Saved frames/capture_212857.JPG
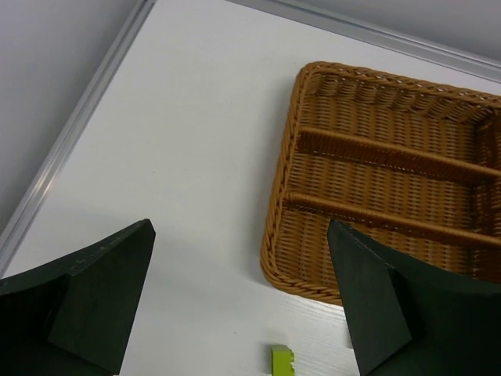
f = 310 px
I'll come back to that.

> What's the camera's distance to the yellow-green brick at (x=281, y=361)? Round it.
about 33 cm
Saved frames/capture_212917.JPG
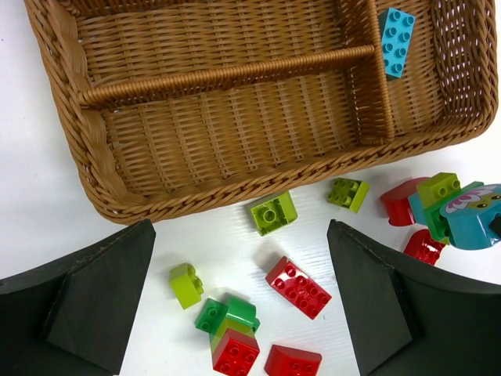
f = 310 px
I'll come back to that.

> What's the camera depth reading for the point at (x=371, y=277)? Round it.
about 10 cm
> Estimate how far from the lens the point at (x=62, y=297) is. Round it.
about 8 cm
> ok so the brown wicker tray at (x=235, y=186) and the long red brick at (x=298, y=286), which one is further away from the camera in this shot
the long red brick
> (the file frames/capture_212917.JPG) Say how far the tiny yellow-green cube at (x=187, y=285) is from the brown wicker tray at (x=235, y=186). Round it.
about 11 cm
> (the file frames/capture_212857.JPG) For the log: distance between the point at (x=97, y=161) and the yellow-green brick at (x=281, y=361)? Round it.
about 35 cm
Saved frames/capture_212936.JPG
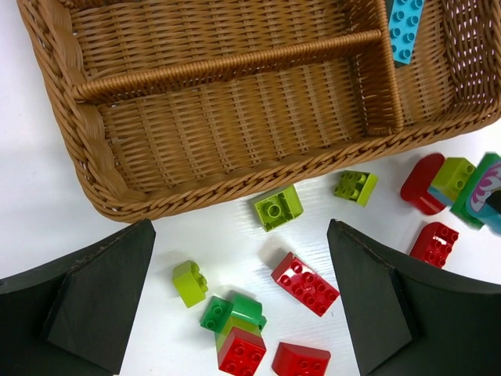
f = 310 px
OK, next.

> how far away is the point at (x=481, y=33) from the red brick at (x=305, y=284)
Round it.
about 30 cm
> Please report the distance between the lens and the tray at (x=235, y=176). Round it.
about 26 cm
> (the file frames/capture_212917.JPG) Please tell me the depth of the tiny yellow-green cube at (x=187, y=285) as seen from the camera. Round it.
about 29 cm
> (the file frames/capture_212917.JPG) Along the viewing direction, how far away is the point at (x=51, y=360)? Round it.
about 7 cm
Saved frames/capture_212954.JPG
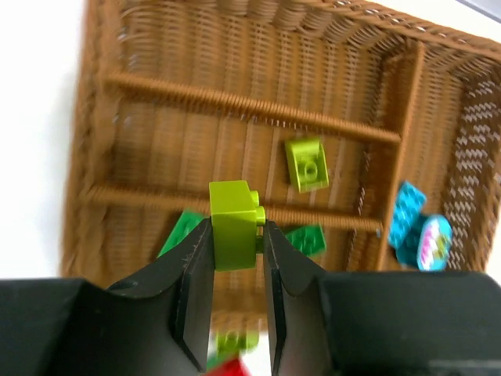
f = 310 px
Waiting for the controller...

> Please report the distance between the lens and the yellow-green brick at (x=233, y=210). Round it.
about 13 cm
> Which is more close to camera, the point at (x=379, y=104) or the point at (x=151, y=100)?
the point at (x=151, y=100)
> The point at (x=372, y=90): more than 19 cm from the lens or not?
yes
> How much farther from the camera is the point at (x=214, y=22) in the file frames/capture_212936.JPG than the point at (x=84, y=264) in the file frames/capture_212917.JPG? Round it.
19 cm
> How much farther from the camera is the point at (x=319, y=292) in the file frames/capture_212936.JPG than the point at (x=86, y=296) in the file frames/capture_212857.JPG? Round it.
21 cm
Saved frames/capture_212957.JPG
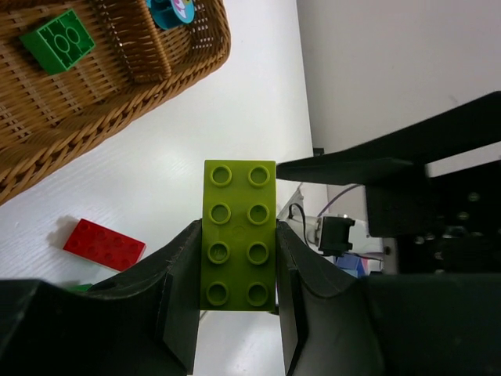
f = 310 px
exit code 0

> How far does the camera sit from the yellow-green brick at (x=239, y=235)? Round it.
about 13 cm
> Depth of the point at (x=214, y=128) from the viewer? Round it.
about 46 cm
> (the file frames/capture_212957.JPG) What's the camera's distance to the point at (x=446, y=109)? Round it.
about 72 cm
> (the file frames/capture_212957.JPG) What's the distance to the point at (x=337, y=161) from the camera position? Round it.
about 17 cm
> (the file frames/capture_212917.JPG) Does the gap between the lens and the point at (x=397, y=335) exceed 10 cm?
no
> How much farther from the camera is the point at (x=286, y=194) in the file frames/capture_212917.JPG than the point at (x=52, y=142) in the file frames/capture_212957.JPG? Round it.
10 cm
